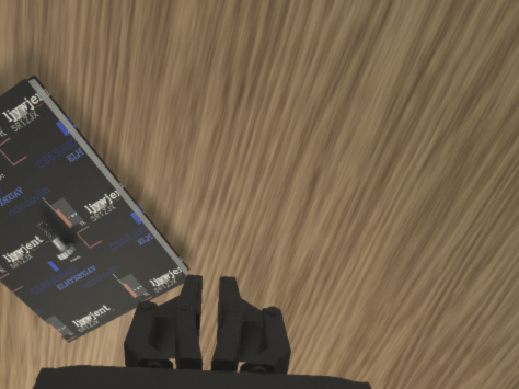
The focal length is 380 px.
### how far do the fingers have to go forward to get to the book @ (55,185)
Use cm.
11.4 cm

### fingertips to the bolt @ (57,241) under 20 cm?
yes

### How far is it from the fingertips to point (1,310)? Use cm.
26.8 cm

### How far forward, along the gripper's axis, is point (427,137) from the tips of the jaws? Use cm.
14.3 cm

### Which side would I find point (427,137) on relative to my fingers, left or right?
right

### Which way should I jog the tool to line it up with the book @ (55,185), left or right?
left

